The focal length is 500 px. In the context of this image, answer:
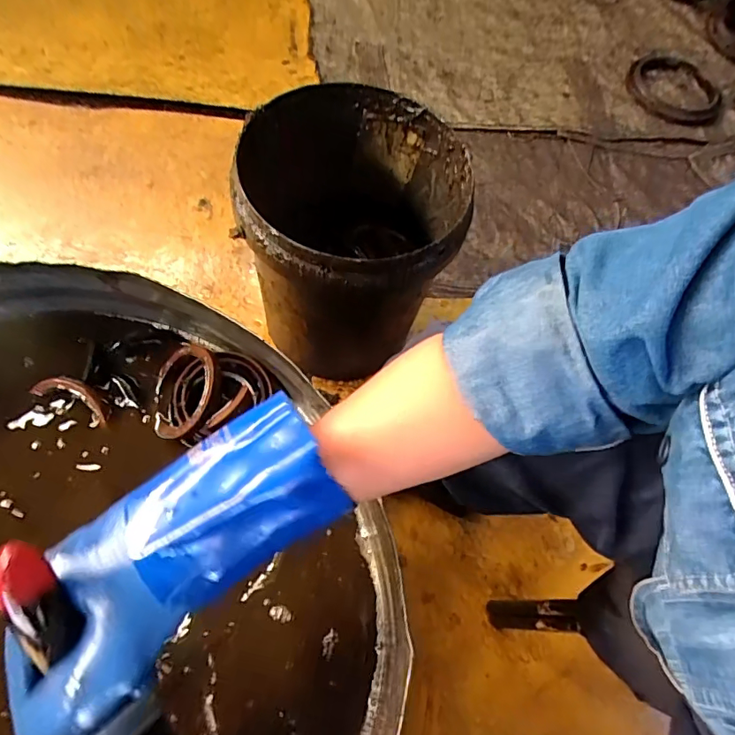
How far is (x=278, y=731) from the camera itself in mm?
370

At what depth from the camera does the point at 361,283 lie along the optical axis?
0.543 meters

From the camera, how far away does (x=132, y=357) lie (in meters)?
0.483

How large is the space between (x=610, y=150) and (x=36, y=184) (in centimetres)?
112.6

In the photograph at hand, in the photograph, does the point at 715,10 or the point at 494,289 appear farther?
the point at 715,10

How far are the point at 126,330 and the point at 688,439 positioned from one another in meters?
0.467

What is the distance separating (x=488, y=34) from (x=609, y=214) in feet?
1.362

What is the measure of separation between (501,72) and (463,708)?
1069 millimetres

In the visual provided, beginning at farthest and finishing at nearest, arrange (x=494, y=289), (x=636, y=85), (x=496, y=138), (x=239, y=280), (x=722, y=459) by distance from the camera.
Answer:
(x=636, y=85), (x=496, y=138), (x=239, y=280), (x=494, y=289), (x=722, y=459)

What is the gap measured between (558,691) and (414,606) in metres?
0.220

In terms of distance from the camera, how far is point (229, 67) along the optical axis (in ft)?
3.453

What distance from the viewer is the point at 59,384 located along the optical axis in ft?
1.496

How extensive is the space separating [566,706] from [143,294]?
729mm

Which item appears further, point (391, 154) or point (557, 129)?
point (557, 129)

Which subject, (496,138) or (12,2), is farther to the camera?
(12,2)

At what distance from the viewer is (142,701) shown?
0.301m

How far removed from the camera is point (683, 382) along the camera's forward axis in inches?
8.93

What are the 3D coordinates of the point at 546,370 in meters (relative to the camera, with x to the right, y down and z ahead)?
(0.095, 0.002, 0.265)

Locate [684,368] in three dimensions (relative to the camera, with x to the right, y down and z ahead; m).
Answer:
(0.144, 0.001, 0.226)

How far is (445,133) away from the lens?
0.596m

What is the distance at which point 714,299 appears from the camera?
211mm

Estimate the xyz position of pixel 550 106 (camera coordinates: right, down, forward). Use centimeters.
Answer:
(35.8, -51.1, 97.6)

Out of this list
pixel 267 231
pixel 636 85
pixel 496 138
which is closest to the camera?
pixel 267 231
